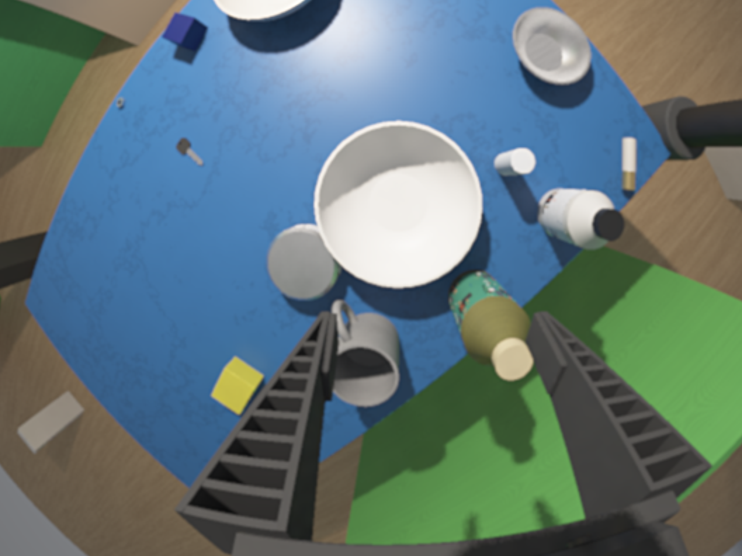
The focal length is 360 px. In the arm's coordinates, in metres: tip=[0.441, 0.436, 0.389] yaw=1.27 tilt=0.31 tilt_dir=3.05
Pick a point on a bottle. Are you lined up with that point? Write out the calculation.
Bottle: at (491, 323)
Where the gripper would land: (413, 226)
Offset right in the image: about 0.064 m
Offset up in the image: about -0.063 m
Image right, in the arm's axes = (cos(yaw), sin(yaw)) = (cos(1.27), sin(1.27)) = (0.296, 0.955)
Image up, in the arm's axes = (-sin(yaw), cos(yaw)) = (-0.955, 0.296)
Move = offset right * image right + offset up * image up = 0.064 * (0.296, 0.955) + (-0.063) * (-0.955, 0.296) = (0.079, 0.042) m
Target = tip + move = (0.441, 0.436) + (0.079, 0.042) = (0.520, 0.478) m
Distance to move = sqrt(0.079^2 + 0.042^2) = 0.089 m
Lined up (within 0.02 m)? 0.089 >= 0.02, so no
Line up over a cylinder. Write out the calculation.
Cylinder: at (515, 162)
Where the gripper would land: (413, 226)
Offset right in the image: about 0.095 m
Offset up in the image: about 0.074 m
Image right, in the arm's axes = (cos(yaw), sin(yaw)) = (cos(1.27), sin(1.27)) = (0.296, 0.955)
Image up, in the arm's axes = (-sin(yaw), cos(yaw)) = (-0.955, 0.296)
Move = offset right * image right + offset up * image up = 0.095 * (0.296, 0.955) + 0.074 * (-0.955, 0.296) = (-0.043, 0.113) m
Target = tip + move = (0.441, 0.436) + (-0.043, 0.113) = (0.398, 0.549) m
Distance to move = sqrt((-0.043)^2 + 0.113^2) = 0.121 m
Already lined up (within 0.02 m)? 0.121 >= 0.02, so no
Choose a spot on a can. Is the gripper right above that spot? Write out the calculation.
Can: at (301, 263)
Where the gripper would land: (413, 226)
Offset right in the image: about -0.124 m
Offset up in the image: about -0.040 m
Image right, in the arm's axes = (cos(yaw), sin(yaw)) = (cos(1.27), sin(1.27)) = (0.296, 0.955)
Image up, in the arm's axes = (-sin(yaw), cos(yaw)) = (-0.955, 0.296)
Move = offset right * image right + offset up * image up = -0.124 * (0.296, 0.955) + (-0.040) * (-0.955, 0.296) = (0.001, -0.130) m
Target = tip + move = (0.441, 0.436) + (0.001, -0.130) = (0.442, 0.306) m
Distance to move = sqrt(0.001^2 + (-0.130)^2) = 0.130 m
Lined up (within 0.02 m)? 0.130 >= 0.02, so no
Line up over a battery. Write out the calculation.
Battery: at (628, 163)
Where the gripper would land: (413, 226)
Offset right in the image: about 0.268 m
Offset up in the image: about 0.095 m
Image right, in the arm's axes = (cos(yaw), sin(yaw)) = (cos(1.27), sin(1.27)) = (0.296, 0.955)
Image up, in the arm's axes = (-sin(yaw), cos(yaw)) = (-0.955, 0.296)
Move = offset right * image right + offset up * image up = 0.268 * (0.296, 0.955) + 0.095 * (-0.955, 0.296) = (-0.011, 0.284) m
Target = tip + move = (0.441, 0.436) + (-0.011, 0.284) = (0.430, 0.720) m
Distance to move = sqrt((-0.011)^2 + 0.284^2) = 0.284 m
Already lined up (within 0.02 m)? 0.284 >= 0.02, so no
